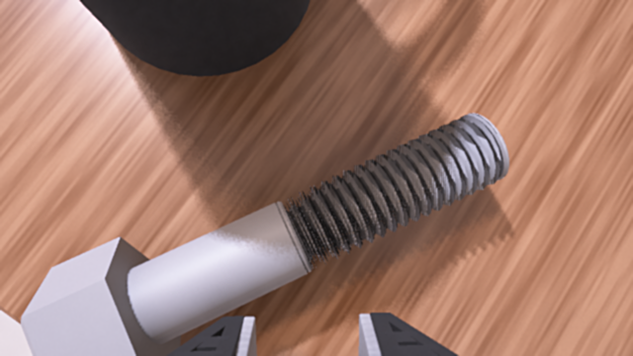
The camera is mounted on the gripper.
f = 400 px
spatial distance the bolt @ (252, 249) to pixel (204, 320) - 21 millimetres
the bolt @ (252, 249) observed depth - 91 millimetres
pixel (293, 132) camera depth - 120 millimetres
